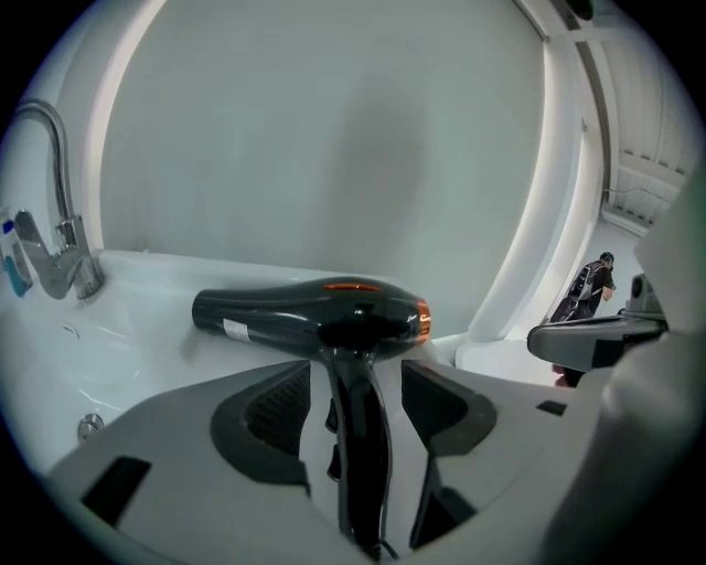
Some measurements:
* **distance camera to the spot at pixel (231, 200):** 0.26 m.
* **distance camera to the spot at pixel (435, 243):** 0.45 m.
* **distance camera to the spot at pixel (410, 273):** 0.48 m.
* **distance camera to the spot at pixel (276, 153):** 0.24 m.
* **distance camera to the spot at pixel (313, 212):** 0.32 m.
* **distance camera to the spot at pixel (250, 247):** 0.31 m.
